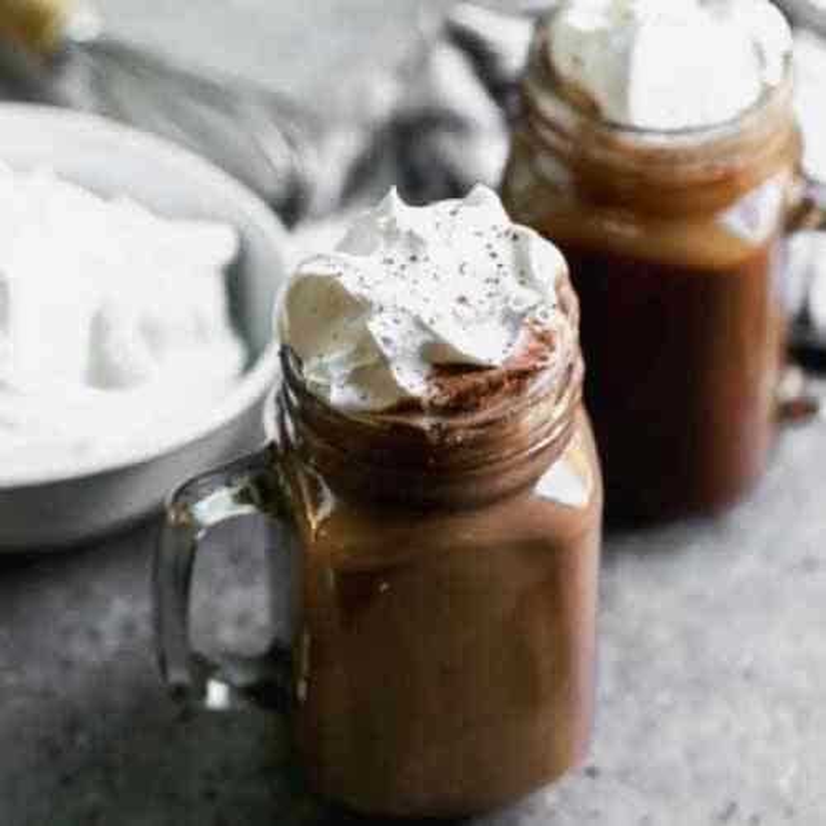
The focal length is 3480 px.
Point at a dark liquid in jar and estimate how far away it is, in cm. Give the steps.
Pixel: (679, 375)
Edge pixels: (673, 263), (683, 514)
Size in the image = sqrt((683 - 673)^2 + (514 - 263)^2) = 251 px
True size: about 7.1 cm
Distance from the camera = focal length * true size / size in the image = 3480 * 7.1 / 251 = 98.4 cm
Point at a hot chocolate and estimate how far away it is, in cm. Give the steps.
Pixel: (427, 512)
Edge pixels: (422, 815), (436, 205)
Size in the image = sqrt((436 - 422)^2 + (815 - 205)^2) = 610 px
True size: about 15.3 cm
Distance from the camera = focal length * true size / size in the image = 3480 * 15.3 / 610 = 87.3 cm
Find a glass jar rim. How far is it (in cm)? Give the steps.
Pixel: (438, 433)
Edge pixels: (296, 423), (570, 420)
Size in the image = sqrt((570 - 296)^2 + (423 - 420)^2) = 274 px
True size: about 6.7 cm
Distance from the camera = focal length * true size / size in the image = 3480 * 6.7 / 274 = 85.1 cm
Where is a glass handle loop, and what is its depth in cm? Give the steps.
Pixel: (175, 588)
Edge pixels: (215, 469), (215, 707)
Size in the image = 707 - 469 = 238 px
True size: about 6.3 cm
Distance from the camera = focal length * true size / size in the image = 3480 * 6.3 / 238 = 92.1 cm
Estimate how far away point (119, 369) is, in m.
0.998
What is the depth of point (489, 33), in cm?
116.5
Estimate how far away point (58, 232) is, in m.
1.005
